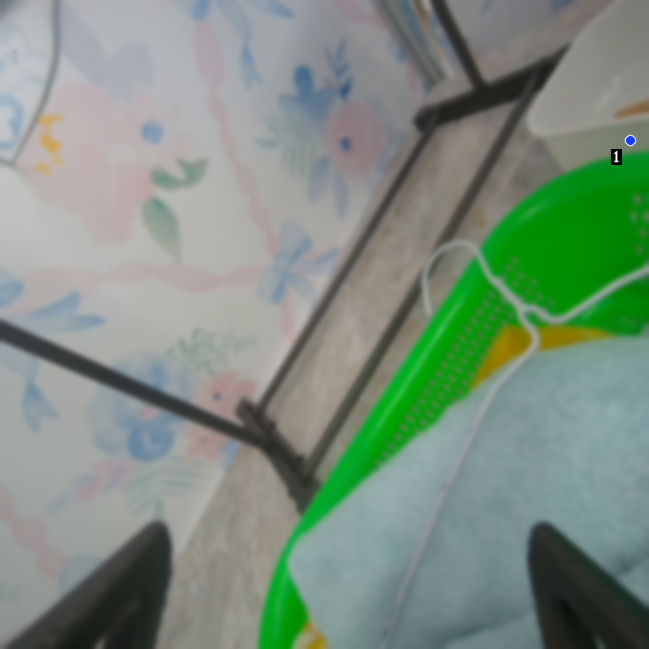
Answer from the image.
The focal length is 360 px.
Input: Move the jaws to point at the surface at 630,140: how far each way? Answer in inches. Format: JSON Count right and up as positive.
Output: {"right_in": 8.5, "up_in": 3.3}
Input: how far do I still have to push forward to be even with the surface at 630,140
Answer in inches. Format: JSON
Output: {"estimate_in": 10.1}
